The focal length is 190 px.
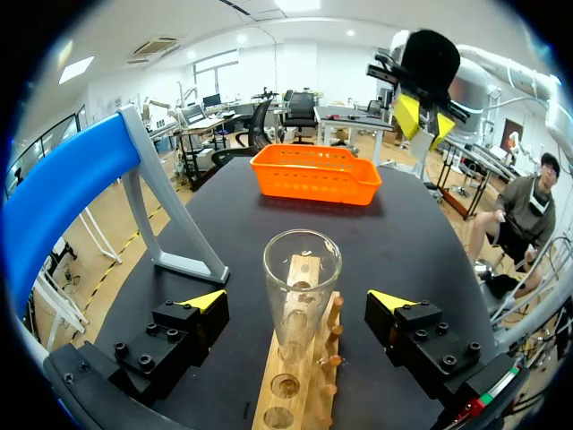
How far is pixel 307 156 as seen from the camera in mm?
499

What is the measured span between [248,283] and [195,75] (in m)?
6.93

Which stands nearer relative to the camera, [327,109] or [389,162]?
[327,109]

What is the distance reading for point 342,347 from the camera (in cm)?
19.6

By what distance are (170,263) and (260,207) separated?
0.23m

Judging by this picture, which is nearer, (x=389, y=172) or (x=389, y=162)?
(x=389, y=172)

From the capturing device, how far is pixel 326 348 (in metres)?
0.18

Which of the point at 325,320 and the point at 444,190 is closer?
the point at 325,320

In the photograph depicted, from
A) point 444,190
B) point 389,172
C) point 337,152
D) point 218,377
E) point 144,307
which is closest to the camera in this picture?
point 218,377

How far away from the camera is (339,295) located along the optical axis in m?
0.26

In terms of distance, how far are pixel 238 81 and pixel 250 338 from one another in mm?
5893

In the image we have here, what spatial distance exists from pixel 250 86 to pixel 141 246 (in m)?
4.88

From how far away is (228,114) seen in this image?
5.852 feet

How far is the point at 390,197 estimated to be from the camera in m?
0.46

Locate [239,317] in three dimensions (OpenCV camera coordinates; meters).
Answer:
(-0.077, 0.127, 0.228)

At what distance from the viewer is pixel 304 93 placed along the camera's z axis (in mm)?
2752

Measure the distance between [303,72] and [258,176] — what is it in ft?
16.28

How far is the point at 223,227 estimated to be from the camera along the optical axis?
0.37 m

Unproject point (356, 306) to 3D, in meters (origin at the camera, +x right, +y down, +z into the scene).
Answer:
(0.085, 0.116, 0.240)

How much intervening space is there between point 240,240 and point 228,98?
5.84 meters

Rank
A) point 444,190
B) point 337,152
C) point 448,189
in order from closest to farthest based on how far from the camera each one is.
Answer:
point 337,152
point 444,190
point 448,189

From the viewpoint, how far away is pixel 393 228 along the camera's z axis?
36.3 cm

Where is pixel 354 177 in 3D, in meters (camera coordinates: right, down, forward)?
(0.118, -0.095, 0.369)
